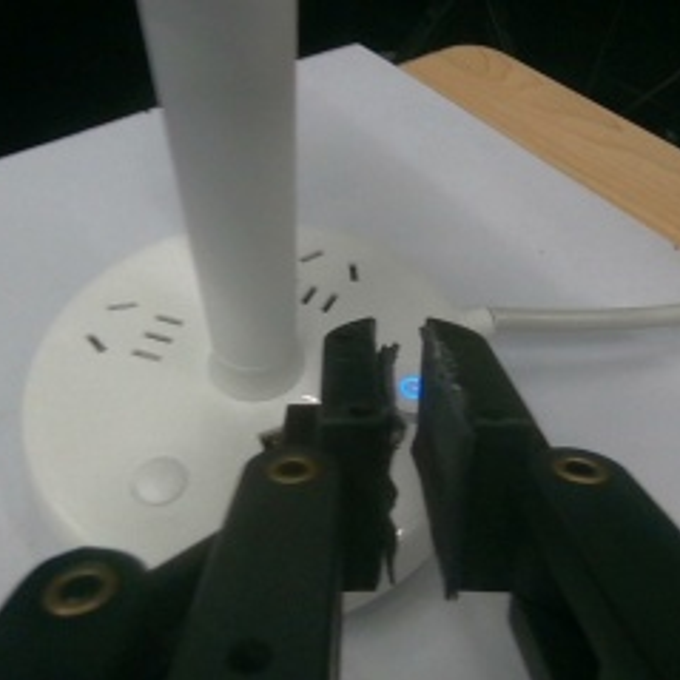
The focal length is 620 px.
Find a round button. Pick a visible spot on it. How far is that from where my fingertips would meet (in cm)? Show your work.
Where the fingertips would meet: at (386, 388), depth ≈ 11.2 cm
Round button: at (160, 476), depth ≈ 13.5 cm
Forward = object depth - fingertip depth = 13.5 - 11.2 = 2.3 cm
Right of the fingertips ≈ -4.8 cm
Down from the fingertips ≈ 2.1 cm
Distance = √(forward² + right² + down²) = √(2.3² + (-4.8)² + 2.1²) = 5.7 cm
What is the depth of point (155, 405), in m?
0.15
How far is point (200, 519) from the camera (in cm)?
13.0
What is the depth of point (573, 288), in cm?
22.3
